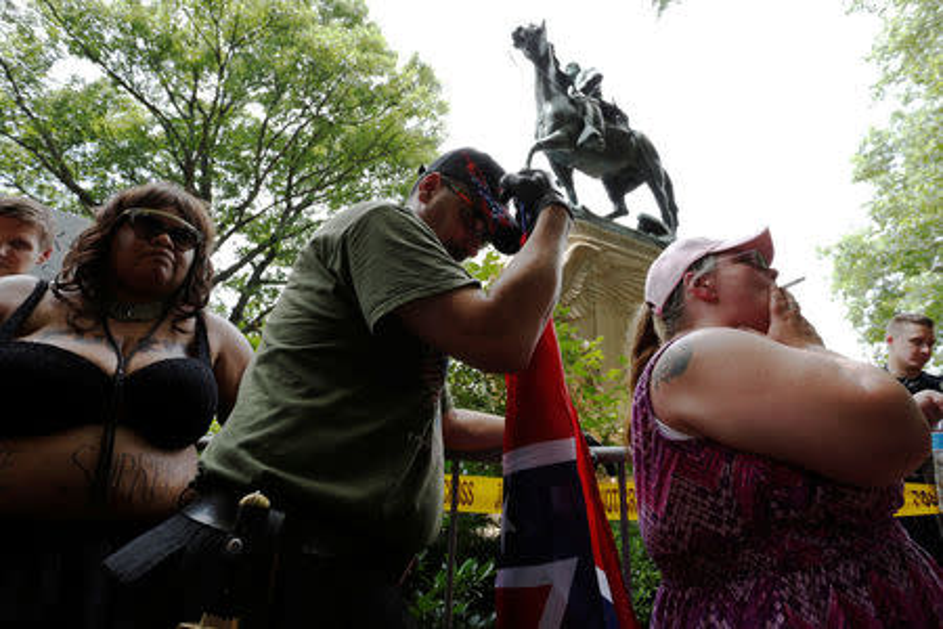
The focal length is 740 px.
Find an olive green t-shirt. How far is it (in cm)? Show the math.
Position in the image: (348, 384)
Edges: (340, 548), (374, 204)
Size in the image = sqrt((374 - 340)**2 + (548 - 204)**2) = 346 px
Real size ~ 51.8 cm
Depth = focal length * real size / size in the image = 740 * 51.8 / 346 = 110.8 cm
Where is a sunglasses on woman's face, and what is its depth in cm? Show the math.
Position in the image: (162, 227)
Edges: (124, 214), (202, 240)
Size in the image = sqrt((202 - 124)**2 + (240 - 214)**2) = 82 px
Real size ~ 16.5 cm
Depth = focal length * real size / size in the image = 740 * 16.5 / 82 = 148.9 cm
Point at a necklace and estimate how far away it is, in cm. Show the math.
Position in the image: (135, 311)
Edges: (105, 311), (166, 307)
Size in the image = sqrt((166 - 105)**2 + (311 - 307)**2) = 61 px
Real size ~ 11.8 cm
Depth = focal length * real size / size in the image = 740 * 11.8 / 61 = 143.1 cm
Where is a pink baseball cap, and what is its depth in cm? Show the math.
Position in the image: (692, 254)
Edges: (646, 282), (768, 231)
Size in the image = sqrt((768 - 646)**2 + (282 - 231)**2) = 132 px
Real size ~ 25.6 cm
Depth = focal length * real size / size in the image = 740 * 25.6 / 132 = 143.5 cm
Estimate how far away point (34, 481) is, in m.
1.19
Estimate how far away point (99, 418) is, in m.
1.26
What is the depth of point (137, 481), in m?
1.25
